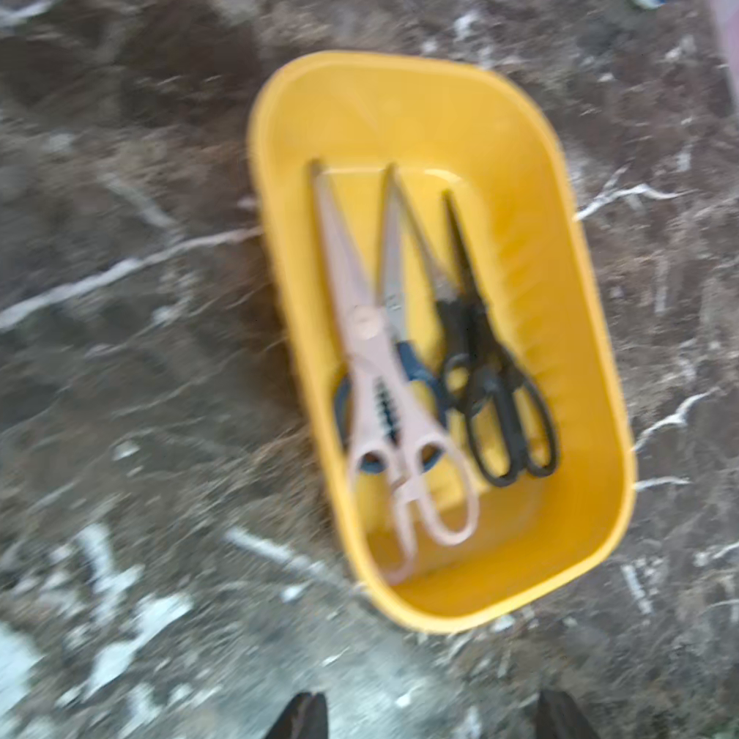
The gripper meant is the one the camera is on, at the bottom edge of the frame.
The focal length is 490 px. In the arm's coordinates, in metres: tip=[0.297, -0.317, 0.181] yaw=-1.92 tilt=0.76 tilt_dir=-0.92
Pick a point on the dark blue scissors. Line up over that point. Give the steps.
Dark blue scissors: pixel (392, 258)
Spot straight below the gripper: (276, 594)
Error right in the image ≈ 0.054 m
Error up in the image ≈ 0.174 m
Image right, in the arm's axes = (cos(yaw), sin(yaw)) = (cos(-1.92), sin(-1.92)) = (-0.342, -0.940)
Image up, in the arm's axes = (-sin(yaw), cos(yaw)) = (0.940, -0.342)
Move = error right × image right + error up × image up = 0.054 × (-0.342, -0.940) + 0.174 × (0.940, -0.342) = (0.145, -0.110) m
Goal = tip + move = (0.297, -0.317) + (0.145, -0.110) = (0.442, -0.427) m
Length of the move = √(0.145² + (-0.110)²) = 0.182 m
Already lined up (within 0.02 m)? 0.182 ≥ 0.02, so no
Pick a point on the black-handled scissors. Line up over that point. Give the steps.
Black-handled scissors: pixel (484, 376)
Spot straight below the gripper: (276, 594)
Error right in the image ≈ 0.104 m
Error up in the image ≈ 0.109 m
Image right, in the arm's axes = (cos(yaw), sin(yaw)) = (cos(-1.92), sin(-1.92)) = (-0.342, -0.940)
Image up, in the arm's axes = (-sin(yaw), cos(yaw)) = (0.940, -0.342)
Move = error right × image right + error up × image up = 0.104 × (-0.342, -0.940) + 0.109 × (0.940, -0.342) = (0.067, -0.135) m
Goal = tip + move = (0.297, -0.317) + (0.067, -0.135) = (0.364, -0.452) m
Length of the move = √(0.067² + (-0.135)²) = 0.151 m
Already lined up (within 0.02 m)? 0.151 ≥ 0.02, so no
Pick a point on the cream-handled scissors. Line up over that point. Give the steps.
Cream-handled scissors: pixel (382, 395)
Spot straight below the gripper: (276, 594)
Error right in the image ≈ 0.046 m
Error up in the image ≈ 0.096 m
Image right, in the arm's axes = (cos(yaw), sin(yaw)) = (cos(-1.92), sin(-1.92)) = (-0.342, -0.940)
Image up, in the arm's axes = (-sin(yaw), cos(yaw)) = (0.940, -0.342)
Move = error right × image right + error up × image up = 0.046 × (-0.342, -0.940) + 0.096 × (0.940, -0.342) = (0.075, -0.076) m
Goal = tip + move = (0.297, -0.317) + (0.075, -0.076) = (0.372, -0.393) m
Length of the move = √(0.075² + (-0.076)²) = 0.107 m
Already lined up (within 0.02 m)? 0.107 ≥ 0.02, so no
